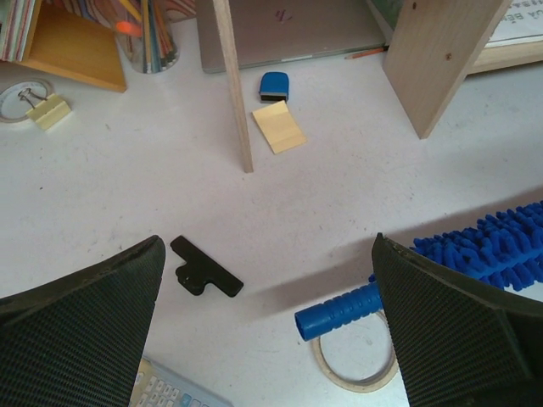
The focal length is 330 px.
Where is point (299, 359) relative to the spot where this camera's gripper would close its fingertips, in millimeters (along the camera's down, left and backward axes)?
(145, -30, -194)

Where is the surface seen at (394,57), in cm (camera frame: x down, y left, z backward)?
(-21.5, -18.1, -48.6)

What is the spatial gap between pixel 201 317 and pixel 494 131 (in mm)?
464

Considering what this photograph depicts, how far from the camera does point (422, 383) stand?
102mm

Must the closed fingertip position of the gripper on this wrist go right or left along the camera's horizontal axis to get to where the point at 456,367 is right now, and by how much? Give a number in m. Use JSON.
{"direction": "right", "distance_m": 0.048}

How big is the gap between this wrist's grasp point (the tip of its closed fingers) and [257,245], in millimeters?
255

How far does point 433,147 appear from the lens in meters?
0.457

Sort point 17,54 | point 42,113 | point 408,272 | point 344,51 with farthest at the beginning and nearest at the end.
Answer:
point 344,51
point 42,113
point 17,54
point 408,272

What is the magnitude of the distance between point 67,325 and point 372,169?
41.7cm

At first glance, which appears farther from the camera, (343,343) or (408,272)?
(343,343)

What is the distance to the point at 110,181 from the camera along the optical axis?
17.71 inches

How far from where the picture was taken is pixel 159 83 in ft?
1.740

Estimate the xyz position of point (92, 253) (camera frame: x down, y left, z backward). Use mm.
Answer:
(62, 219, -404)

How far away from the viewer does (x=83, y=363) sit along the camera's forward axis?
0.084 metres

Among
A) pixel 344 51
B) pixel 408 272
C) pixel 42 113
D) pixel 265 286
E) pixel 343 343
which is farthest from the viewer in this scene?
pixel 344 51

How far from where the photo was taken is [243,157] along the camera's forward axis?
1.362 feet

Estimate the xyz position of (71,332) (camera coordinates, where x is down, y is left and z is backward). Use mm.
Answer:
(31, 48, -79)

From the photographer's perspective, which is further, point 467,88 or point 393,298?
point 467,88

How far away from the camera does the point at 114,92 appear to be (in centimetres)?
52.5

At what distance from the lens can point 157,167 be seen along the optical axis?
458 mm

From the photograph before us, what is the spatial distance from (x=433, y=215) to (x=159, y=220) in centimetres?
34.3

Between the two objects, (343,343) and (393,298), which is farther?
(343,343)

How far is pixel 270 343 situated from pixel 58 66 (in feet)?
1.476

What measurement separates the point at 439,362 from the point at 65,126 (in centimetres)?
56.2

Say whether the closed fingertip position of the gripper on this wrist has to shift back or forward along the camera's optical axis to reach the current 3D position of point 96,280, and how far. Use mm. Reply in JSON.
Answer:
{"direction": "back", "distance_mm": 56}

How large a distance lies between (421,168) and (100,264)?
427mm

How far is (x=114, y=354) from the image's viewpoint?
102 millimetres
